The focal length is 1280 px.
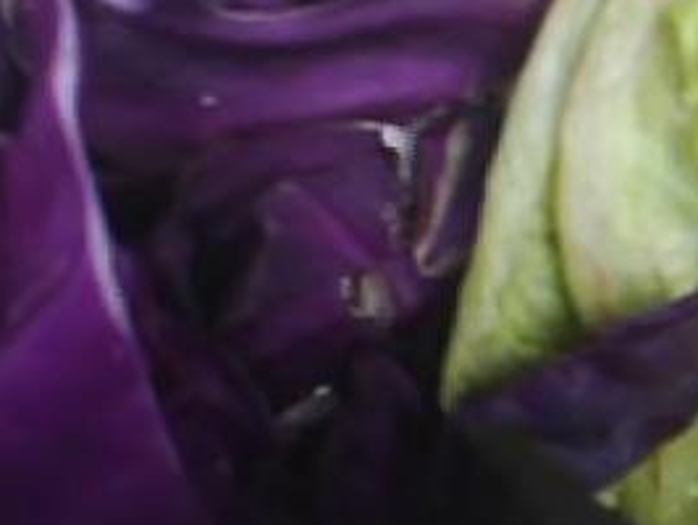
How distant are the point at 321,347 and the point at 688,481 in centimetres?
4.2

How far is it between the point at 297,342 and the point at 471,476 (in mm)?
29

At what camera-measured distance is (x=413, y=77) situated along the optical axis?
13.4cm

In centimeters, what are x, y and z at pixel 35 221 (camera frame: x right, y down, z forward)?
(-2.8, -0.4, 11.2)

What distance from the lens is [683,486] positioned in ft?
0.473

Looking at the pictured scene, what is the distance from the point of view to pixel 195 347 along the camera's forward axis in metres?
0.126

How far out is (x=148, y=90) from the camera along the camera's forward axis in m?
0.123

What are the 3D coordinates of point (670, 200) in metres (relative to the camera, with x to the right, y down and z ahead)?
(0.032, -0.006, 0.134)

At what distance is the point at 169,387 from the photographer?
4.82 inches

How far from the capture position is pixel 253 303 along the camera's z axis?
0.128 meters

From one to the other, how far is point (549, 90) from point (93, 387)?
0.179 ft

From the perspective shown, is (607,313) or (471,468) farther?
(607,313)

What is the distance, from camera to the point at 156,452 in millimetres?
112

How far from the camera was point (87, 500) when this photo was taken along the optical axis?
0.369ft

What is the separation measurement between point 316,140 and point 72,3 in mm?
30

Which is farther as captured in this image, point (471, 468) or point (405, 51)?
point (405, 51)

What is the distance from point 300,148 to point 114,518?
0.137ft

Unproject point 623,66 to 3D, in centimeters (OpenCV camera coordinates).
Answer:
(2.6, -1.9, 13.1)

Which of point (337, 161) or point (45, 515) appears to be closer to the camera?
point (45, 515)

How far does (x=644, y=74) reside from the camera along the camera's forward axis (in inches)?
5.15
